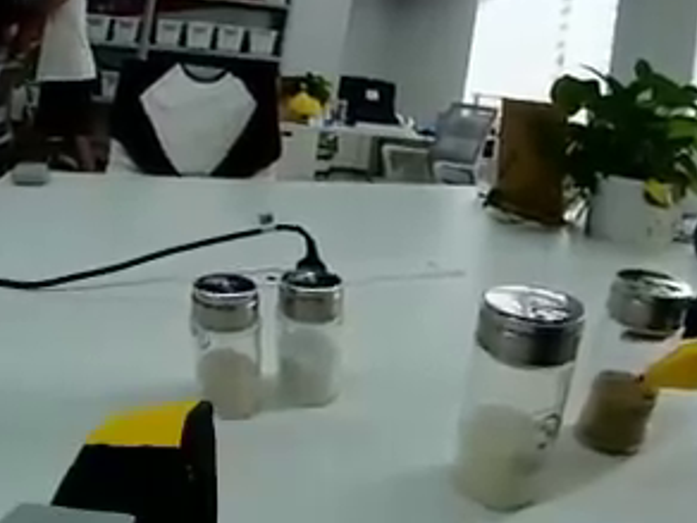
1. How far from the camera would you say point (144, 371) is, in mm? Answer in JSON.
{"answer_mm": 357}
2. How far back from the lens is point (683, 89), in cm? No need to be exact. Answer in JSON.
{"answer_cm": 73}
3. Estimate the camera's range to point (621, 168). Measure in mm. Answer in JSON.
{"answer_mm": 833}
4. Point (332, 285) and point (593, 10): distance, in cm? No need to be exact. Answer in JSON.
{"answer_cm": 328}
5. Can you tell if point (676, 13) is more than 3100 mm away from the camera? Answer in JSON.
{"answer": false}
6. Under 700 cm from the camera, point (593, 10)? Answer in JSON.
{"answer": true}
